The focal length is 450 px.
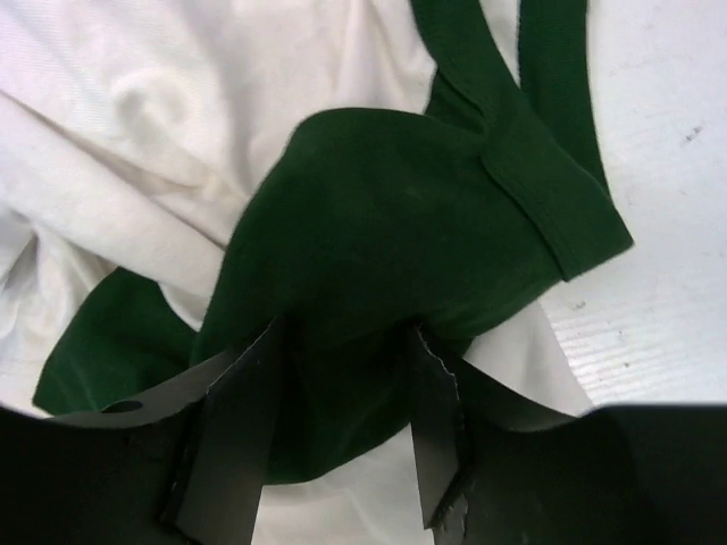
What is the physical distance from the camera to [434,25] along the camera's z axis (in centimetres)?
14.8

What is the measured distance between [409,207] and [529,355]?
7.8 centimetres

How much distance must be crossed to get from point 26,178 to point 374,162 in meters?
0.106

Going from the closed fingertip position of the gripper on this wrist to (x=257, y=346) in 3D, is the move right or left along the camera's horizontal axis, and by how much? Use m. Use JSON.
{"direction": "left", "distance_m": 0.021}

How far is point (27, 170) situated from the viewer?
0.133 meters

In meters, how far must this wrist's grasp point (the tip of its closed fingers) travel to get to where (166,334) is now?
0.061

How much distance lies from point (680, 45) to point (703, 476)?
17.7cm

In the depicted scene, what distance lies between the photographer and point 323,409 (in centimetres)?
14.8

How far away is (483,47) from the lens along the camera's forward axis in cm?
14.8

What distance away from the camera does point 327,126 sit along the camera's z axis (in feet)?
0.458

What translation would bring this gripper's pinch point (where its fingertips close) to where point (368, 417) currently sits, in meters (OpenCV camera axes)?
(0.008, 0.032, 0.008)

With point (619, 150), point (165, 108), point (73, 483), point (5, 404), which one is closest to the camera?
point (73, 483)

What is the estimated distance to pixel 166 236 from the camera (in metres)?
0.136

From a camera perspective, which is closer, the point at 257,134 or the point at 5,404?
the point at 257,134

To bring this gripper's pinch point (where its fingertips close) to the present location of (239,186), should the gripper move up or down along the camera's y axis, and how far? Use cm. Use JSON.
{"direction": "up", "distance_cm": 4.5}

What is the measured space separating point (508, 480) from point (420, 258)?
0.092m

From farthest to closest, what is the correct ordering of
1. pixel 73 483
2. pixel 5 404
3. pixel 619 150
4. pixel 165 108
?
1. pixel 5 404
2. pixel 619 150
3. pixel 165 108
4. pixel 73 483

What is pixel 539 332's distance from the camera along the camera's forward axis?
169 millimetres

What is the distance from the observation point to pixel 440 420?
91mm

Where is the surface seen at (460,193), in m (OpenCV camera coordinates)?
(0.031, -0.027, 0.142)

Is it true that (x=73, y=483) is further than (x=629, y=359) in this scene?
No

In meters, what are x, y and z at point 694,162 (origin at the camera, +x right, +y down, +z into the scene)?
(0.117, -0.041, 0.155)

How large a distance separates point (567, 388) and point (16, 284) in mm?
242

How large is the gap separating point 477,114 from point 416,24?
0.121 ft

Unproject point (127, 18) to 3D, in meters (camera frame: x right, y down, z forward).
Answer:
(-0.070, -0.077, 0.131)

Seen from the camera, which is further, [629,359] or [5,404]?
[5,404]

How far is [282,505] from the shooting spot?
0.635 feet
